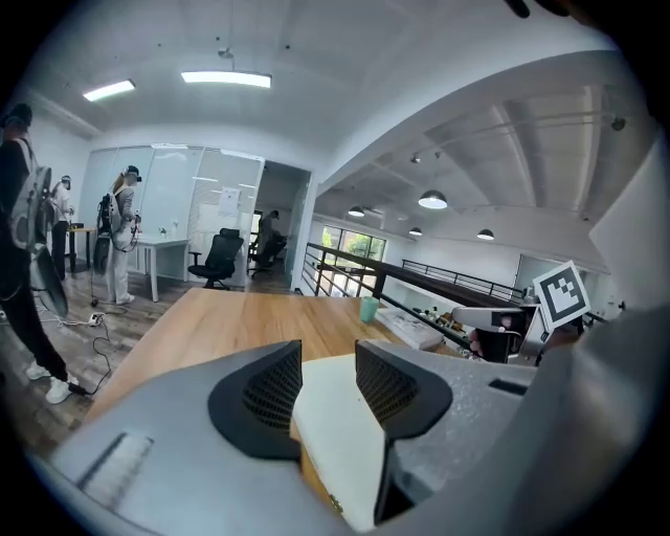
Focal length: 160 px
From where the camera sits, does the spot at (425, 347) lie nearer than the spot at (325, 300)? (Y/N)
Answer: Y.
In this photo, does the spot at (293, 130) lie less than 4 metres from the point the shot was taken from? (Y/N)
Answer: Y.
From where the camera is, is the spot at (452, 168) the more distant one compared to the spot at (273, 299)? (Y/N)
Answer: Y.
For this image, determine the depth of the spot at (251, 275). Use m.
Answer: 3.32 metres.
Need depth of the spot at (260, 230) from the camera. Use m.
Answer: 4.18 metres.
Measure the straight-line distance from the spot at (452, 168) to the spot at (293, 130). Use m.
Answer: 3.56 metres.
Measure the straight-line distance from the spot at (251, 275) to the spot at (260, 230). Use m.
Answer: 1.50 metres.
